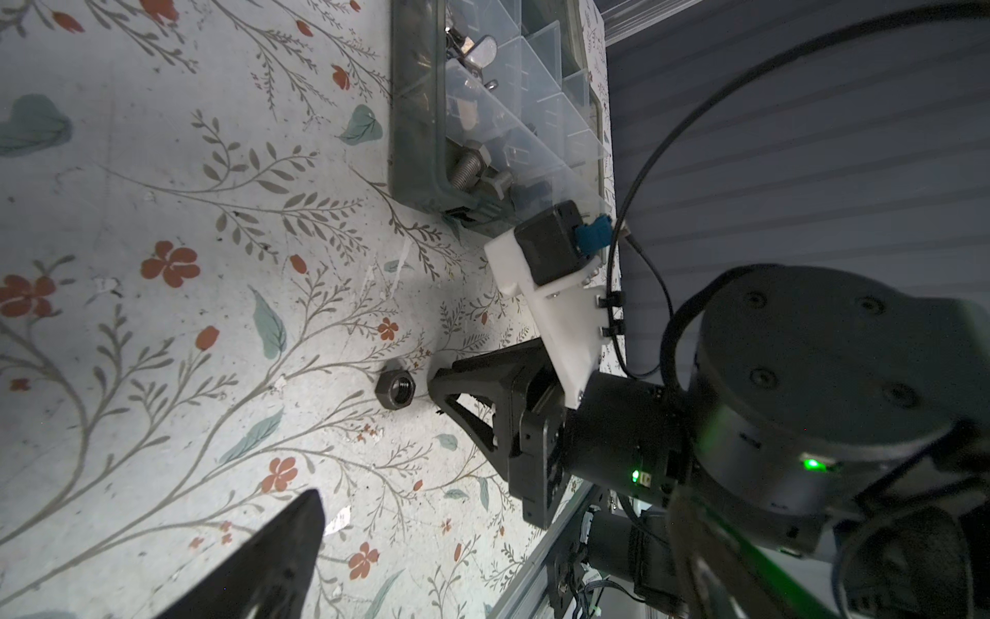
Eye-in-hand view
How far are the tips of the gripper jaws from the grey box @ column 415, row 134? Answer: Approximately 18.6 cm.
